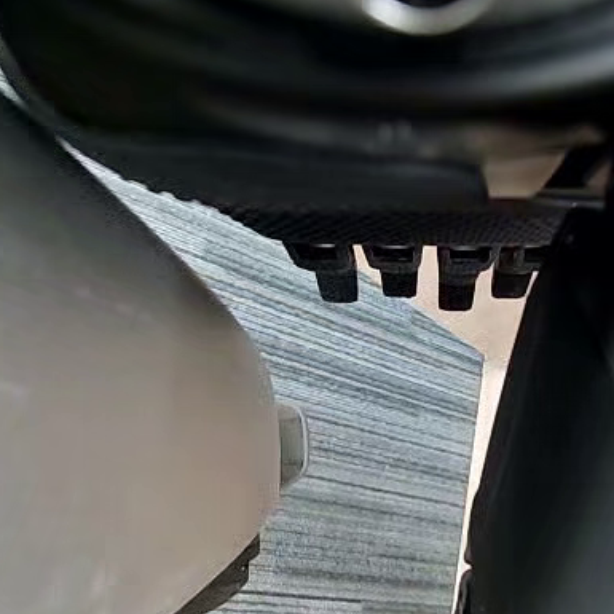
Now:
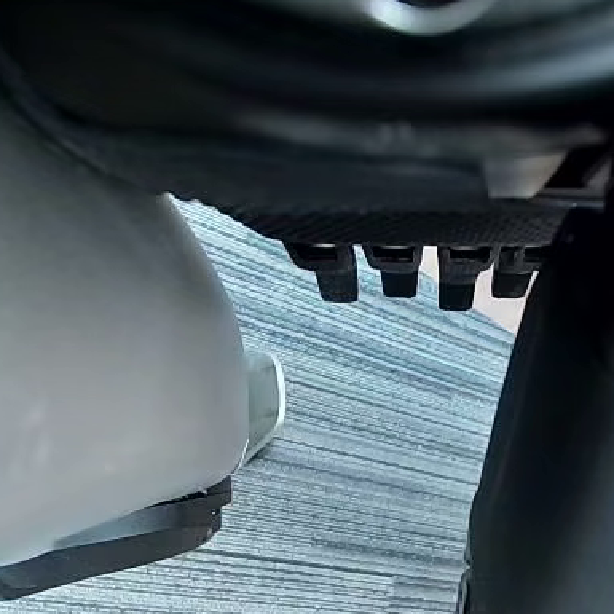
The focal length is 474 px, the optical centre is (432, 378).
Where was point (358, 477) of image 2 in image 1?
[323, 500]
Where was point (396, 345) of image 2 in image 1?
[361, 362]
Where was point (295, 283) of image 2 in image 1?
[256, 301]
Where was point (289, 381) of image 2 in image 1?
hidden
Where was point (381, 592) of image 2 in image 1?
out of view
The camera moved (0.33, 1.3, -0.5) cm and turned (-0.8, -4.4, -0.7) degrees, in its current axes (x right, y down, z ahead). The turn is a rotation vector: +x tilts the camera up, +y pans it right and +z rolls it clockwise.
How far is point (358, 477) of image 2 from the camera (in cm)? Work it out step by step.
In image 1: (323, 500)
Lens distortion: small
Corrected for the turn = (323, 500) rotated by (0.8, 4.4, 0.7) degrees = (360, 490)
Shift in y = 490 - 477 = 13 px
Pixels from centre = 490 - 378 = 112 px
Depth = (focal length * move down - pixels from centre * move ahead) / shift = (474 * 1.3 - 112 * (-0.5)) / 13 = (616.2 - (-56)) / 13 = 672.2 / 13 = 51.7 cm
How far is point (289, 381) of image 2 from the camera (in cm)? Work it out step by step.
In image 1: hidden, so can't triangulate
Estimated depth: about 49.4 cm
